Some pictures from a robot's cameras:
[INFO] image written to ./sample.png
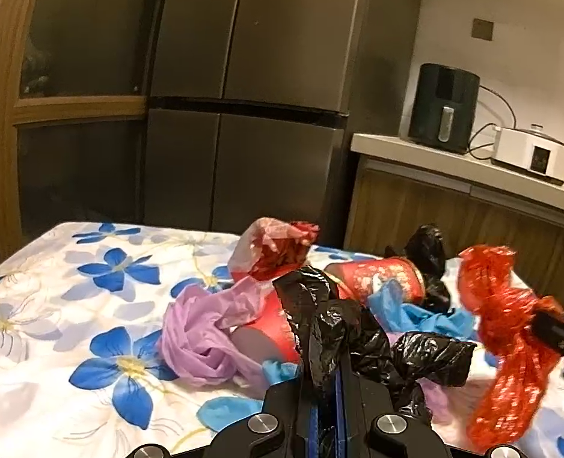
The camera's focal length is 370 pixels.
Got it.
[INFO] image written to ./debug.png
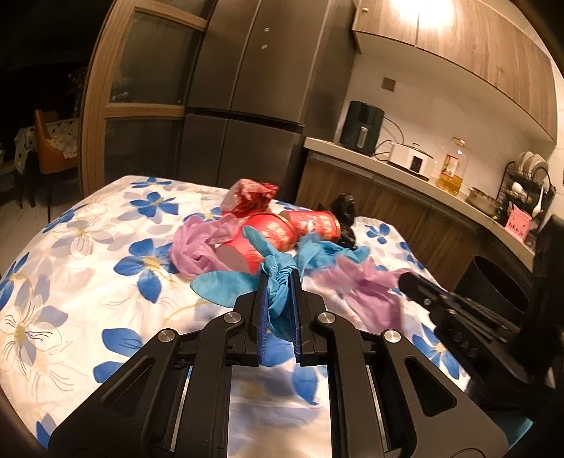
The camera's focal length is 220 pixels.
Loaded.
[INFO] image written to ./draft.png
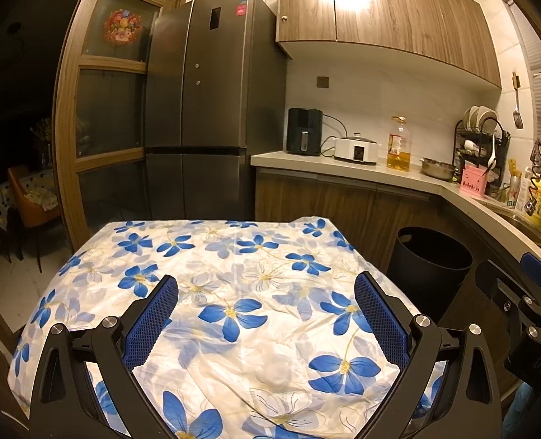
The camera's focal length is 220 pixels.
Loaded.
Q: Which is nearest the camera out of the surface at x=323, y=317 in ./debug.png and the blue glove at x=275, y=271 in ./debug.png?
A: surface at x=323, y=317 in ./debug.png
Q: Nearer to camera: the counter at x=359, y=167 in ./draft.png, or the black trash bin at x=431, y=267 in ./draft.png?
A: black trash bin
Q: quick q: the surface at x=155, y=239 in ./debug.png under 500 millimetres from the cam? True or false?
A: true
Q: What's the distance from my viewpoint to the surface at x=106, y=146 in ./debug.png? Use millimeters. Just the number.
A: 746
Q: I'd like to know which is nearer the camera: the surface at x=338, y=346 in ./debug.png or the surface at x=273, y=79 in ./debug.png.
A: surface at x=338, y=346 in ./debug.png
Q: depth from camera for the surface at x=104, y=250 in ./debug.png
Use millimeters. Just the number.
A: 199
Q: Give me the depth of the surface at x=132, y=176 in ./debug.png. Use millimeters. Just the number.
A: 460
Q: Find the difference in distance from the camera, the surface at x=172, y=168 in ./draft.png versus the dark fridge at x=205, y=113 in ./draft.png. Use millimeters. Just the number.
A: 182
